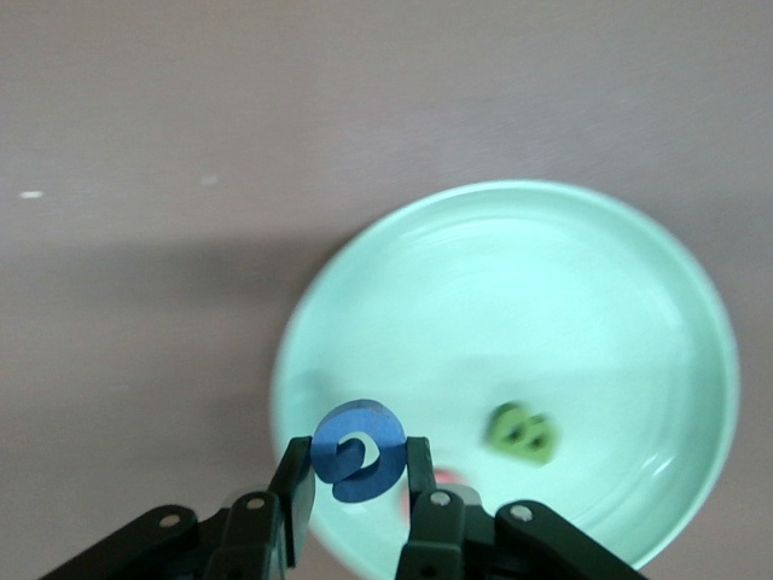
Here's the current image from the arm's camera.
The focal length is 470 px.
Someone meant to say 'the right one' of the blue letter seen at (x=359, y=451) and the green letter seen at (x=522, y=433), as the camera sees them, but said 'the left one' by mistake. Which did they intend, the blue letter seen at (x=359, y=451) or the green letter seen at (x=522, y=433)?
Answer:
the green letter
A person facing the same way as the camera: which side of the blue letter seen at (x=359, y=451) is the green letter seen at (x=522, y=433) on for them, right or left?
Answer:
right
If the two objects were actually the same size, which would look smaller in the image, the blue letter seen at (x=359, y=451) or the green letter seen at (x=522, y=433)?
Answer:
the green letter
